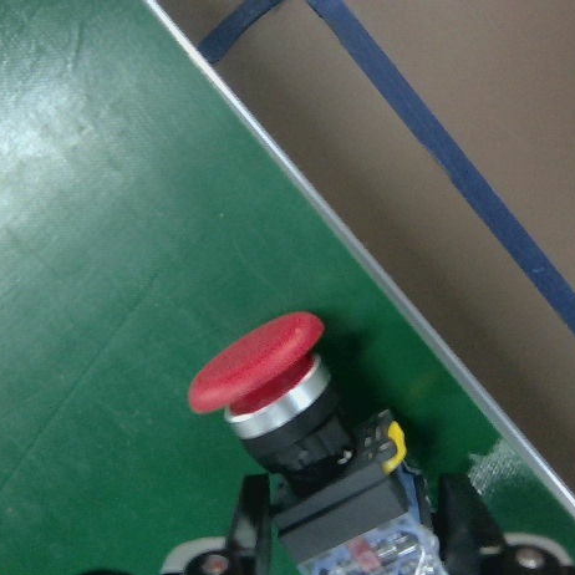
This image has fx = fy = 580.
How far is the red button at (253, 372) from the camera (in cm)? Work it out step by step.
True size ≈ 3.9 cm
Endpoints: (195, 411), (322, 326)
Apparent size = √((322 − 195)² + (411 − 326)²) = 153 px
Depth = focal length × true size ÷ apparent size = 580 × 3.9 ÷ 153 = 14.8 cm
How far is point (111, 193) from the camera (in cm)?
16.0
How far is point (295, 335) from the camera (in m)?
0.14
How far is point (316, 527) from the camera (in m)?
0.14
